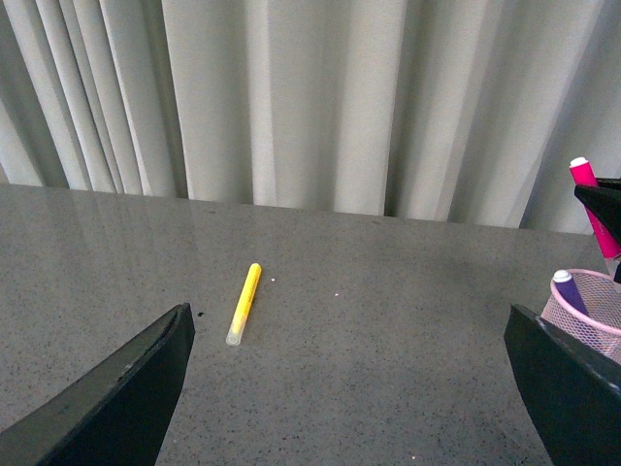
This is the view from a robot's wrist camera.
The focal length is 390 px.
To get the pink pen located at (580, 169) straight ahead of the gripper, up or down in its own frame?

down

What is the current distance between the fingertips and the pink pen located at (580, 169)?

about 0.308 metres

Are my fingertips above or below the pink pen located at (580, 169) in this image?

below

